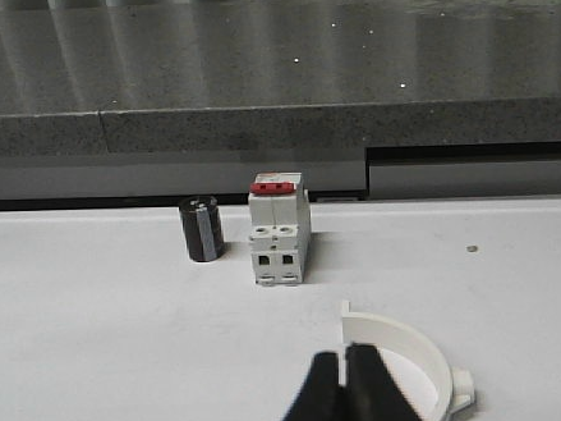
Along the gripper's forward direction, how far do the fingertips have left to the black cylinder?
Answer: 36.2 cm
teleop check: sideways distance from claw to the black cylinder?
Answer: 11.4 cm to the left
